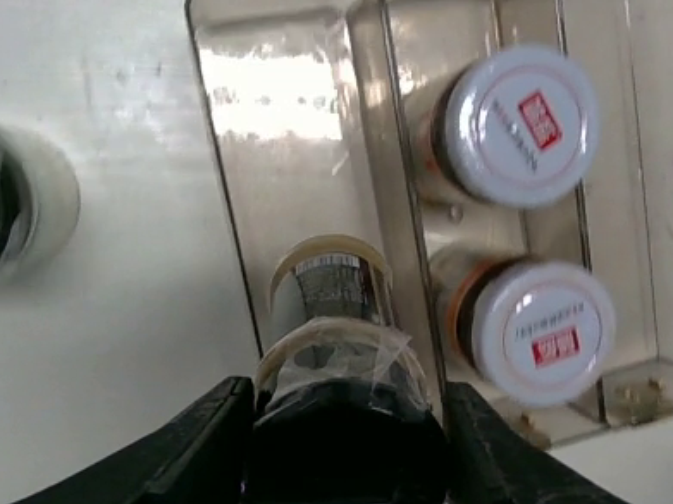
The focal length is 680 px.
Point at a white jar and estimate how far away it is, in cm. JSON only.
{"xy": [506, 131], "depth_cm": 25.8}
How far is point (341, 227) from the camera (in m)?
0.35
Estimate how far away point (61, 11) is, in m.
0.30
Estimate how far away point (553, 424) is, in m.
0.38
